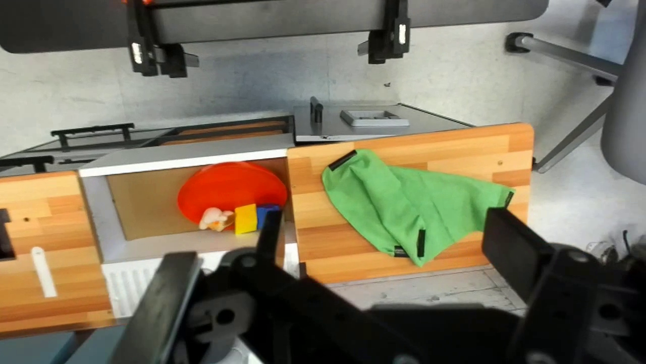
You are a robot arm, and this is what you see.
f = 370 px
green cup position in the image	No green cup in view
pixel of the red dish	(230, 187)
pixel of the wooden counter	(323, 252)
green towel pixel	(418, 196)
